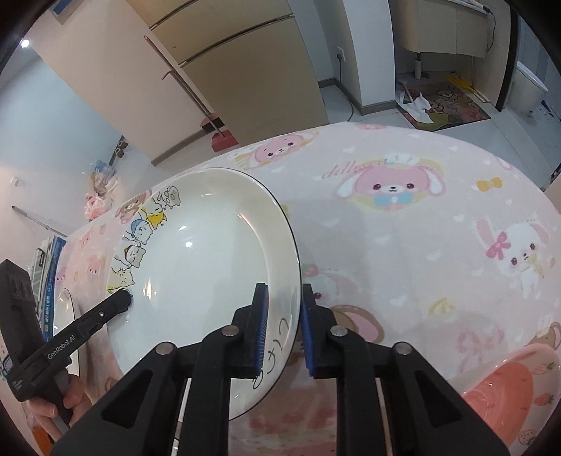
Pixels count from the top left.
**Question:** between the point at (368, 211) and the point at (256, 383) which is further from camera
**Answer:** The point at (368, 211) sits farther back.

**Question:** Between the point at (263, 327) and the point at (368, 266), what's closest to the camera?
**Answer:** The point at (263, 327), it seems.

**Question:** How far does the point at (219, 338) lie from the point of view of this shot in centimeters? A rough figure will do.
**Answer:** It's roughly 7 cm from the lens.

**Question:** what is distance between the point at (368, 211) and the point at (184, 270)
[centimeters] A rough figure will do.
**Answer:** Looks like 16 cm.

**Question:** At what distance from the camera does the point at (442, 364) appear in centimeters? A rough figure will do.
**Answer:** It's roughly 9 cm from the lens.

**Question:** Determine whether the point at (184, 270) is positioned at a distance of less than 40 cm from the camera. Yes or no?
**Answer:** yes

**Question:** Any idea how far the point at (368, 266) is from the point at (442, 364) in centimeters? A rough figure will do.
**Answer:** Roughly 9 cm.

